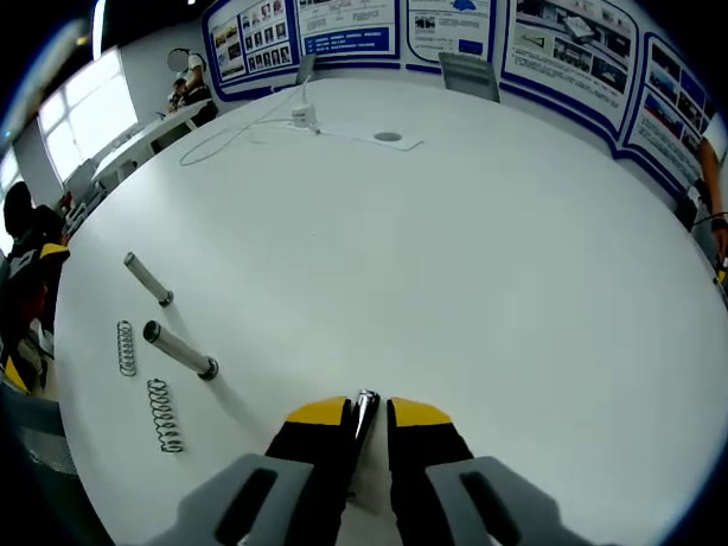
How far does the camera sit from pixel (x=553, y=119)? Its depth is about 1100 mm.
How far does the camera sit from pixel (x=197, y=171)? Its depth is about 325 mm.
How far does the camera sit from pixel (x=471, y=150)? Its depth is about 306 mm.
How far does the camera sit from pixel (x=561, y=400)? Its depth is about 105 mm.
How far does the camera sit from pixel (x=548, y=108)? Its depth is about 1071 mm.
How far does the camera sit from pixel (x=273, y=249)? Its depth is about 194 mm.
